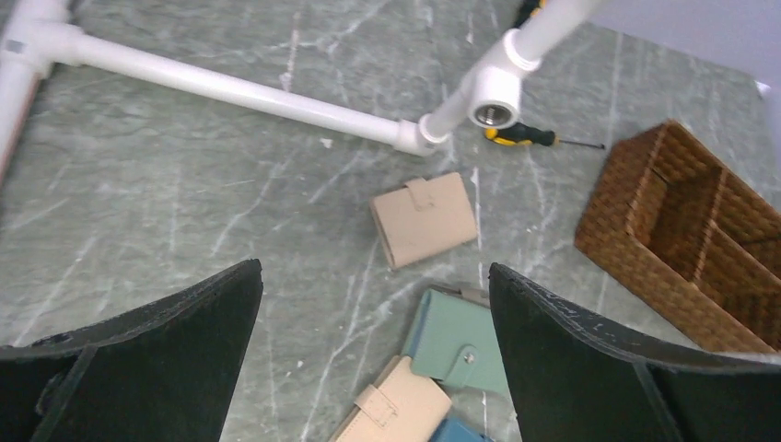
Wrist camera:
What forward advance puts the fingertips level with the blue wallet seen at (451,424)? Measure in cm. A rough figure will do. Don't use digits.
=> One centimetre
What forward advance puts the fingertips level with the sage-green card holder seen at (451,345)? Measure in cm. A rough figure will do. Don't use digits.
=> Seven centimetres
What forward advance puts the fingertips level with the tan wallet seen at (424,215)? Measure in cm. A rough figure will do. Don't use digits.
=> Nineteen centimetres
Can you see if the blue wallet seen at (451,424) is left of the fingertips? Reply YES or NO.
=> NO
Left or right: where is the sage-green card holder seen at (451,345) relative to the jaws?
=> Right
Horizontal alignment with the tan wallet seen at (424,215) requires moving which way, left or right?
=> Right
